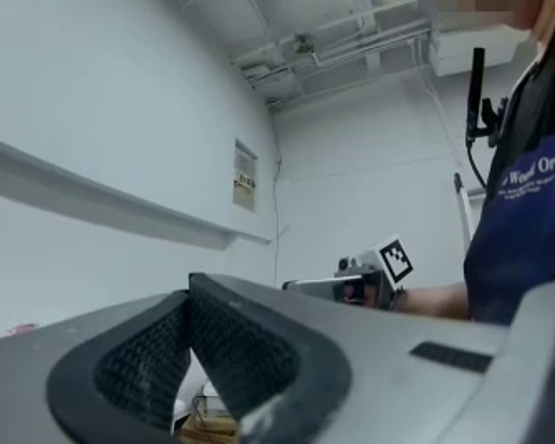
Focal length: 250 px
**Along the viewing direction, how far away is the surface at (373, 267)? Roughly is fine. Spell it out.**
Thirty-eight centimetres.

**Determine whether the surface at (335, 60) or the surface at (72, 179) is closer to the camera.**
The surface at (72, 179).

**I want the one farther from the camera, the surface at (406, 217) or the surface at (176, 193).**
The surface at (406, 217).

